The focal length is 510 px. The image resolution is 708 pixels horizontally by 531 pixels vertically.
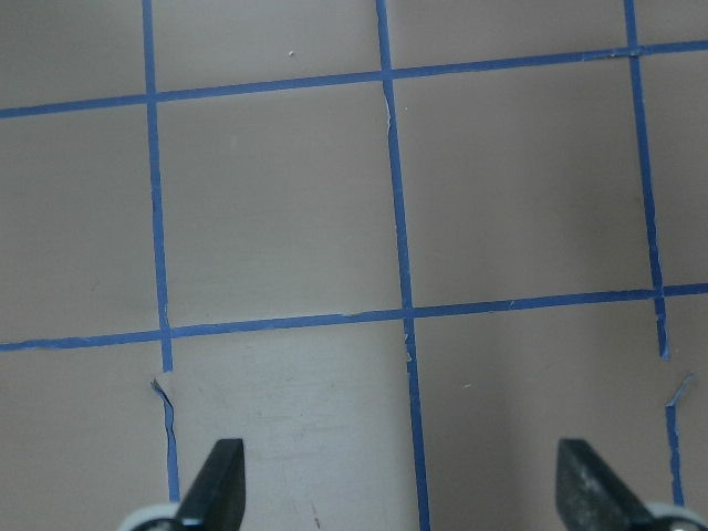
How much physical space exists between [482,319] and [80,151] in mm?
435

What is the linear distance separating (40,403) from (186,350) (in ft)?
0.51

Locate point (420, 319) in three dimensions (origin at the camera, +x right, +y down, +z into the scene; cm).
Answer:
(6.0, 5.3, 49.7)

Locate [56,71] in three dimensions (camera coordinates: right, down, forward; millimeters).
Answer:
(-308, -197, 520)

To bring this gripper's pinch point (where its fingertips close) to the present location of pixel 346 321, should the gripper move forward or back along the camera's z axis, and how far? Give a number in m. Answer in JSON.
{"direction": "forward", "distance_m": 0.339}

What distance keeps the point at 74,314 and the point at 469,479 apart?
1.376 feet

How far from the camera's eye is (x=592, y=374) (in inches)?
19.27

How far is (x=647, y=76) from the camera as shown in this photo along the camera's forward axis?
1.634ft

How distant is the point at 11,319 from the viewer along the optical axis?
51.1cm

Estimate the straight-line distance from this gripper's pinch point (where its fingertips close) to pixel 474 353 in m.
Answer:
0.35

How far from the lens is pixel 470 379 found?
0.49 m

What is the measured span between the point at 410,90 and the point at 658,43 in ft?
0.81

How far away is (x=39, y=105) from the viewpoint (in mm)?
519

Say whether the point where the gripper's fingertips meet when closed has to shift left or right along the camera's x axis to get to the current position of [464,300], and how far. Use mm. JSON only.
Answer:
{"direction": "right", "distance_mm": 90}

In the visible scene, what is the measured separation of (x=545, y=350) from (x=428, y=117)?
0.25 m

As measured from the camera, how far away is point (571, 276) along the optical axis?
49.4 cm

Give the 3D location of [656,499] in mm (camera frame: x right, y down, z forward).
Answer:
(283, 223, 483)

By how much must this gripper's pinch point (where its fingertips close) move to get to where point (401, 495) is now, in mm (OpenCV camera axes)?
(29, 163, 330)

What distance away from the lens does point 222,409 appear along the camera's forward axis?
50.0 centimetres

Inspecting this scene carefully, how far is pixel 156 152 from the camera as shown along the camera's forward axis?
513 mm

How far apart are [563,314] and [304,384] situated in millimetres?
259

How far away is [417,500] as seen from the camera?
0.49m
